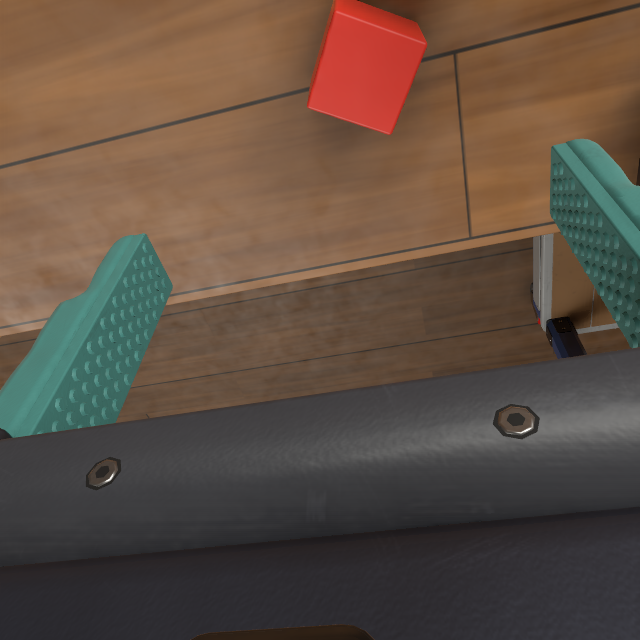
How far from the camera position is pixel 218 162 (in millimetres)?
364

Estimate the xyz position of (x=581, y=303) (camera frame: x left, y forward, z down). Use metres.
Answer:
(-0.567, 1.158, -0.036)

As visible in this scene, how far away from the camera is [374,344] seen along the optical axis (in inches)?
57.93

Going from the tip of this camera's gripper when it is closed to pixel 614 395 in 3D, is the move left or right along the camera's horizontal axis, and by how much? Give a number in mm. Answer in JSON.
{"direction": "right", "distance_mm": 26}

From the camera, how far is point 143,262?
14.9 cm

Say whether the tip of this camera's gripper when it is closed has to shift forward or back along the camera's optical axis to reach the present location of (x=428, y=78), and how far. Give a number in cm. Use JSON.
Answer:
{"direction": "forward", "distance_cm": 17.5}

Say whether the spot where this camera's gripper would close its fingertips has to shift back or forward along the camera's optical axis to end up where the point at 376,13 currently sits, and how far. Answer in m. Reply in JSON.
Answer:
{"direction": "forward", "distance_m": 0.136}

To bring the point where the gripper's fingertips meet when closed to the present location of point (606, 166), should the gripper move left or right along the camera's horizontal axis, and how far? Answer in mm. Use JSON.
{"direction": "right", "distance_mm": 57}

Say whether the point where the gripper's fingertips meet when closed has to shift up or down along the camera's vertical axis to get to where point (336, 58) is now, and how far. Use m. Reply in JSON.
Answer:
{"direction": "up", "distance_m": 0.107}

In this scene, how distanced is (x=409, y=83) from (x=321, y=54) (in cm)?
4.8

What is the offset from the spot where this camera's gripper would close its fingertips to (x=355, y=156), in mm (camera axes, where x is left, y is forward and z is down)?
(-18, 208, -82)

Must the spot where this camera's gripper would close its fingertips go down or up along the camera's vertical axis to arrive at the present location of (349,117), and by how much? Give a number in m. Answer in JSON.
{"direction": "up", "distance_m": 0.084}

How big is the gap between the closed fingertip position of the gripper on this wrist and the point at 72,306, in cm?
7.3

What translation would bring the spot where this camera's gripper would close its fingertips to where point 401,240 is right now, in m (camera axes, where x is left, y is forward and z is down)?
(-0.055, 0.248, -0.032)

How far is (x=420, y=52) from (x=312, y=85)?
0.058 metres

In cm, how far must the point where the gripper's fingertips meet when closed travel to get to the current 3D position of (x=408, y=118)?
22.2

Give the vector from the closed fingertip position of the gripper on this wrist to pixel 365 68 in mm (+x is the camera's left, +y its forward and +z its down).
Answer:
(-17, 126, -103)

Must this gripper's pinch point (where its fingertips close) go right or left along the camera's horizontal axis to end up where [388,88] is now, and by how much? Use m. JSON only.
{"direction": "right", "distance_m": 0.030}

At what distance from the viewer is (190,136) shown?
35.4 cm

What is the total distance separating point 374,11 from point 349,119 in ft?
0.192
